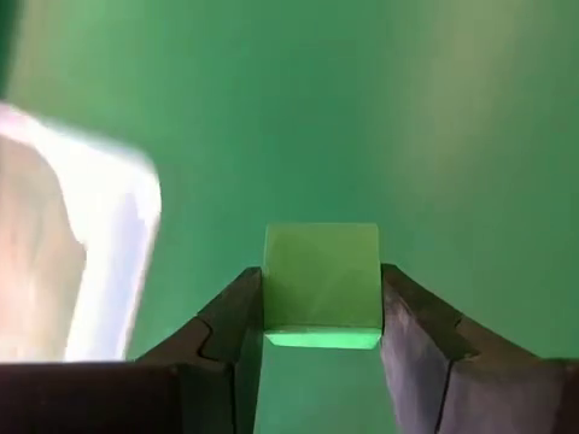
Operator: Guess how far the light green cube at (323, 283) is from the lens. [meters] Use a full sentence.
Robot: The distance between the lens and the light green cube at (323, 283) is 0.096 m.
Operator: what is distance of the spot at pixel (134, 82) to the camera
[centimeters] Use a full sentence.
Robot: The spot at pixel (134, 82) is at a depth of 19.8 cm.
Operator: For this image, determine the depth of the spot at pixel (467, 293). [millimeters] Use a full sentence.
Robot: The distance between the lens and the spot at pixel (467, 293) is 179 mm.
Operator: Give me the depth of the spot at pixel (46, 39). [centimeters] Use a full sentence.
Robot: The spot at pixel (46, 39) appears at a camera distance of 20.5 cm.
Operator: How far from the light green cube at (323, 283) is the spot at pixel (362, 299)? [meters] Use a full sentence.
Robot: In the real scene, the spot at pixel (362, 299) and the light green cube at (323, 283) are separated by 0.010 m, point to point.
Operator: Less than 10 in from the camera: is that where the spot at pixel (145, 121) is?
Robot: Yes
